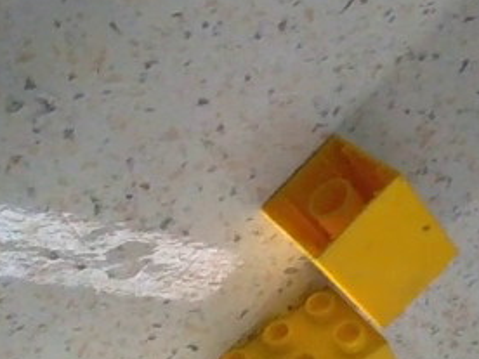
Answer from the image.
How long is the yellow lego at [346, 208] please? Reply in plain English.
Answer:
The estimate for the length of the yellow lego at [346, 208] is 4.8 centimetres.
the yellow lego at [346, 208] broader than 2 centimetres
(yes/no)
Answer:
Yes.
